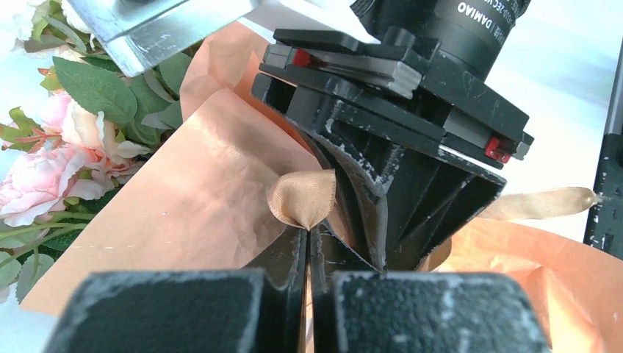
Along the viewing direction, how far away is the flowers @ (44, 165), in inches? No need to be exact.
7in
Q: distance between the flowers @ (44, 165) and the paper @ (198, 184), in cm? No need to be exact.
11cm
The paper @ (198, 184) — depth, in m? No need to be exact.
0.14m
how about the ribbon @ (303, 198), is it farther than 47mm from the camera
yes
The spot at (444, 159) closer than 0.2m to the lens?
yes
